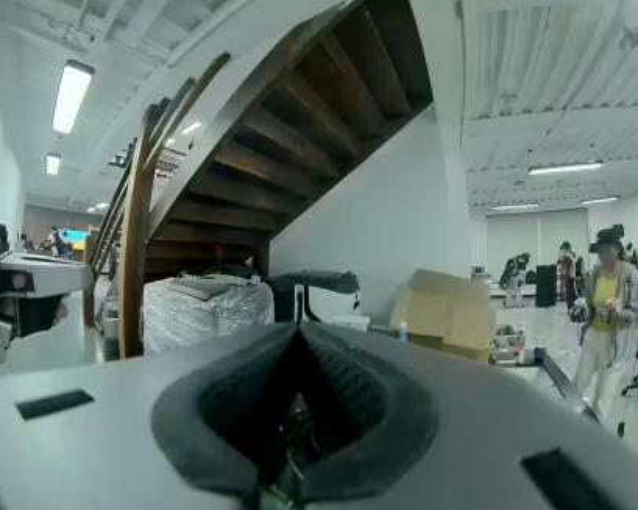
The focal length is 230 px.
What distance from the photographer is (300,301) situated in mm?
1675

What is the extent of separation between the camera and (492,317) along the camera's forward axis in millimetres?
1112

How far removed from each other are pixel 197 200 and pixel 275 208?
2.130ft

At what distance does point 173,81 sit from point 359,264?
198.5cm

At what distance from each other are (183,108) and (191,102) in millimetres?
63

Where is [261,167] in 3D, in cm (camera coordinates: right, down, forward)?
(-38.1, -57.1, 143.8)

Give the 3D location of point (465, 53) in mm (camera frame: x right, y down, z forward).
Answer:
(850, -1059, 893)

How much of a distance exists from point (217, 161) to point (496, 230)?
19.986 ft

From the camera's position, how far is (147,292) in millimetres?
1141

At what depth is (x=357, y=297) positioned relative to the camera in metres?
1.818

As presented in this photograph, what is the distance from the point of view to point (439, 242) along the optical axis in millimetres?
1776

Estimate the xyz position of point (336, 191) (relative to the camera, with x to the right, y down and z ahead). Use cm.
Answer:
(16.0, -57.4, 206.2)

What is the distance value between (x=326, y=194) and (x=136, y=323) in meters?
1.871

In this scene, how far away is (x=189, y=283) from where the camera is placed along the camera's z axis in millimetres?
1120

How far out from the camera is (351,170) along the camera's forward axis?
76.31 inches

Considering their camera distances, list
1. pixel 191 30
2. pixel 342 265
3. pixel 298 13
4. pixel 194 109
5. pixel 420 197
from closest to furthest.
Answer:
pixel 298 13, pixel 191 30, pixel 194 109, pixel 420 197, pixel 342 265

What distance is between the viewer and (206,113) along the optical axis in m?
1.459

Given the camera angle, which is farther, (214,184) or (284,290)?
(284,290)

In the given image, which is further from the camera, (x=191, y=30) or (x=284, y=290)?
(x=284, y=290)

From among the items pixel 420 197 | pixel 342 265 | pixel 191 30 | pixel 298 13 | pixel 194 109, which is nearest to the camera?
pixel 298 13

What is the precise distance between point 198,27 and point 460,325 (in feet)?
7.148

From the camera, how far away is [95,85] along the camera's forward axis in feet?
3.633

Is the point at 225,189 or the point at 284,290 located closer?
the point at 225,189
